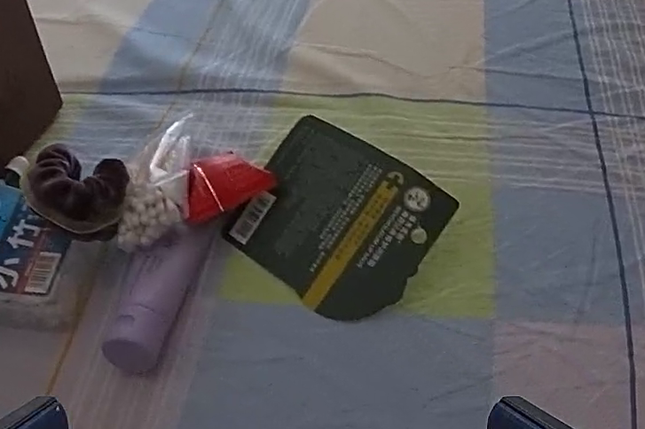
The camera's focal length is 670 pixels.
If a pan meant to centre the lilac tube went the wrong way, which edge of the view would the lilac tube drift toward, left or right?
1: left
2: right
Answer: 1
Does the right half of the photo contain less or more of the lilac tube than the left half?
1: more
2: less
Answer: 2
